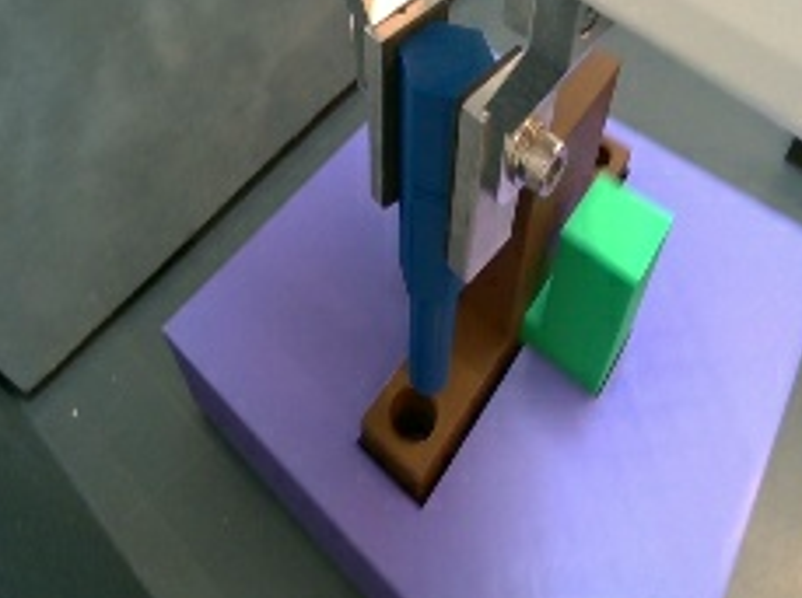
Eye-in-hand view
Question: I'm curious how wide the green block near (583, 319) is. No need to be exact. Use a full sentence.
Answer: In reality, the green block near (583, 319) is 3 cm wide.

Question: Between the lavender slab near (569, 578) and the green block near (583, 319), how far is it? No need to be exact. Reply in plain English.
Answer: Straight-line distance, the green block near (583, 319) to the lavender slab near (569, 578): 7 cm.

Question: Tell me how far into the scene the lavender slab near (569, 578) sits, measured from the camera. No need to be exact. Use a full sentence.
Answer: The range from the camera to the lavender slab near (569, 578) is 19 cm.

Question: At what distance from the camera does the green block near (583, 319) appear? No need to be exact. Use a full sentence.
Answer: Along the camera's viewing axis, the green block near (583, 319) is 21 cm out.

